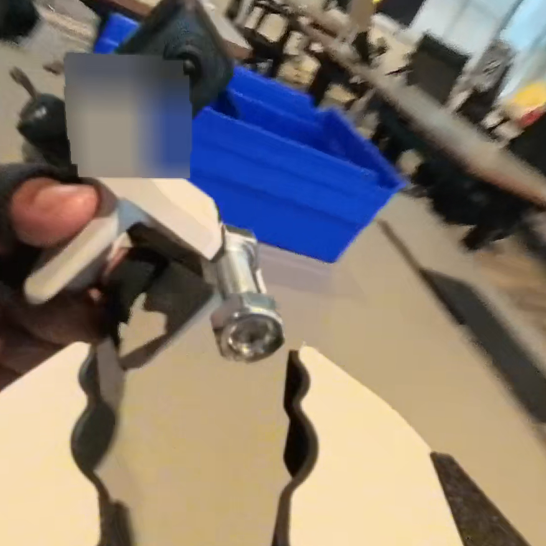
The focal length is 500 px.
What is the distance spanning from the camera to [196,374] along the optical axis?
1.045 ft

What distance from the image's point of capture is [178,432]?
27.0 centimetres

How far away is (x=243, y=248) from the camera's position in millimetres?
143

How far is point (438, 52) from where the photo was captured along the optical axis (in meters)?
4.42

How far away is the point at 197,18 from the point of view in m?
0.25

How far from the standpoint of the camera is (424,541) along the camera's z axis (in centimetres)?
7.0
